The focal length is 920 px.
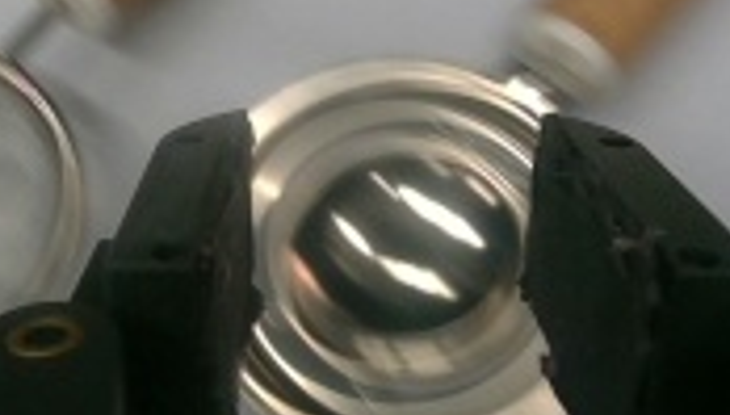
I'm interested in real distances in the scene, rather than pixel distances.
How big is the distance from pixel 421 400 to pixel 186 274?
82 mm

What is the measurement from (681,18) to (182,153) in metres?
0.129

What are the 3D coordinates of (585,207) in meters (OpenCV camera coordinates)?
(0.021, 0.000, 0.091)

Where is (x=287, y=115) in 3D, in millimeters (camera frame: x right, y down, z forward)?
(-15, -17, 168)

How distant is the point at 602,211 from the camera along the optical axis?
3.44 inches

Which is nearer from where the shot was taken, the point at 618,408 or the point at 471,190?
the point at 618,408

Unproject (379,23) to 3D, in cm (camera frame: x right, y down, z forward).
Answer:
(0.3, -3.9, 19.0)

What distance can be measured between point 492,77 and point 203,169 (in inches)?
4.03

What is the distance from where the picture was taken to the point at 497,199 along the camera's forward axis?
0.162 m

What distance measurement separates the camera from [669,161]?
0.576 feet

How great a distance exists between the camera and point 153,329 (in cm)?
7.5

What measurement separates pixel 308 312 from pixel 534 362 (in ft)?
0.124

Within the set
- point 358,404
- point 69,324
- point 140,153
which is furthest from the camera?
point 140,153

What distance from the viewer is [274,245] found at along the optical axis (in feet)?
0.523

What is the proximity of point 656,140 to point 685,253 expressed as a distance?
106mm

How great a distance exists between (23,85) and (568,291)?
0.357 ft

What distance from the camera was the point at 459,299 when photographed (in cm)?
15.6

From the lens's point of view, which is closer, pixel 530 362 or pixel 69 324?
pixel 69 324

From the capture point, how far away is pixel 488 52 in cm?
18.6

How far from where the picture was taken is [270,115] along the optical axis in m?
0.168

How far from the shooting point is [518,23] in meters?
0.189

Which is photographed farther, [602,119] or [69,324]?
[602,119]

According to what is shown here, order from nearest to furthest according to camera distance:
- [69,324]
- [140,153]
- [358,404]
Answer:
[69,324], [358,404], [140,153]
